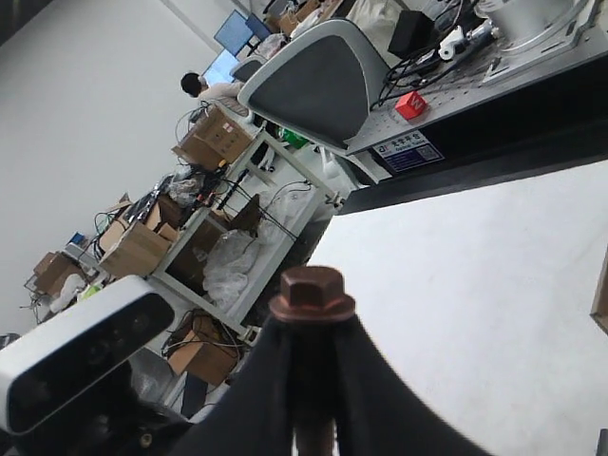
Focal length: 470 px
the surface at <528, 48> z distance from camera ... 61.9cm.
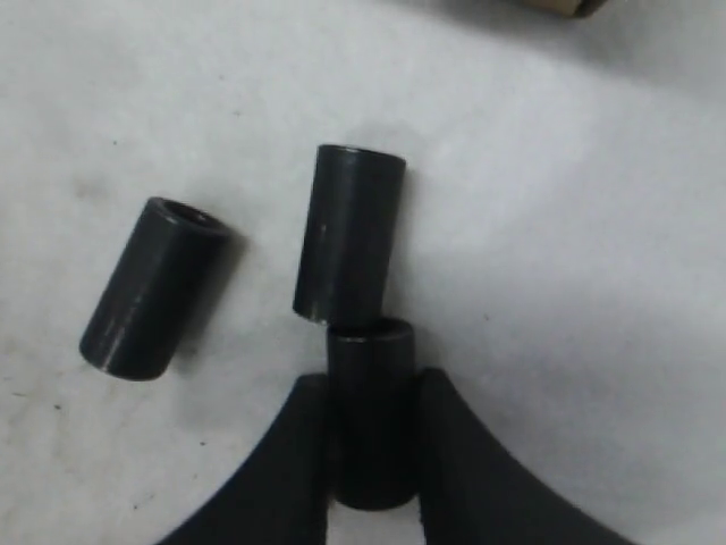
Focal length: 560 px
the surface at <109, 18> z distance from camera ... 11.8cm.
